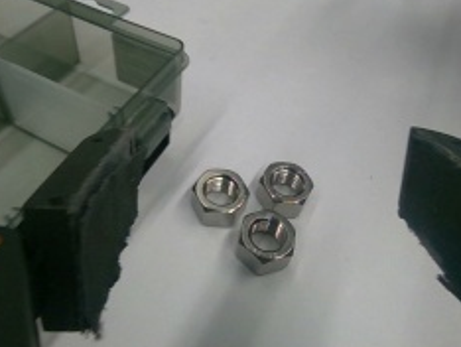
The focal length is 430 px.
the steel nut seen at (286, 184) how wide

2 cm

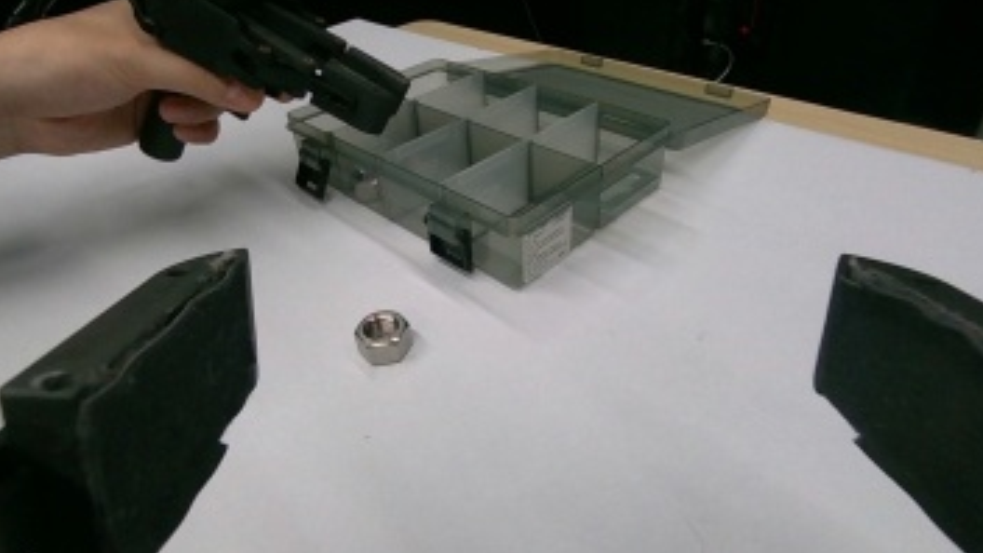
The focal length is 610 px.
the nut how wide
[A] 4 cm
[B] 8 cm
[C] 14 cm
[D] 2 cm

D

